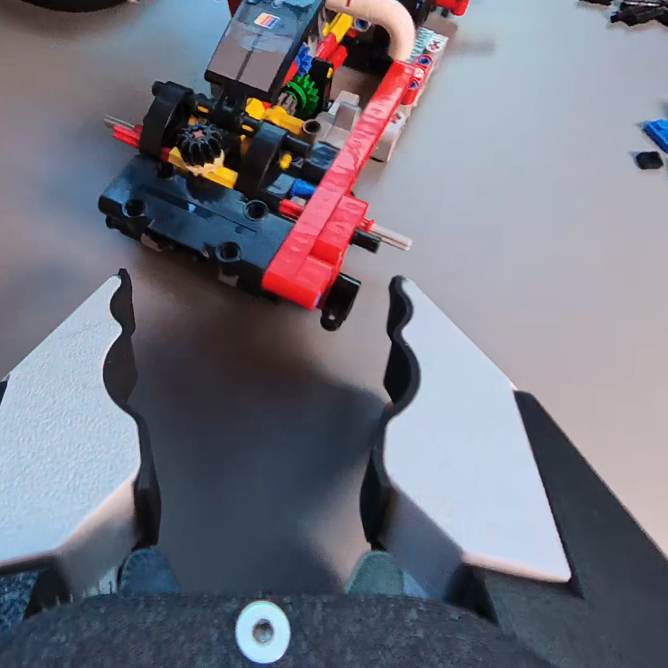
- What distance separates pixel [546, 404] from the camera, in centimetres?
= 17.2
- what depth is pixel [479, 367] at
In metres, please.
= 0.100
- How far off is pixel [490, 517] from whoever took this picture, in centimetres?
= 7.1
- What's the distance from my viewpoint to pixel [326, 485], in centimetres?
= 15.1
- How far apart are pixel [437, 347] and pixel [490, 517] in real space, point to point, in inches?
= 1.6
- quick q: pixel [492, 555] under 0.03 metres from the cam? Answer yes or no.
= No.
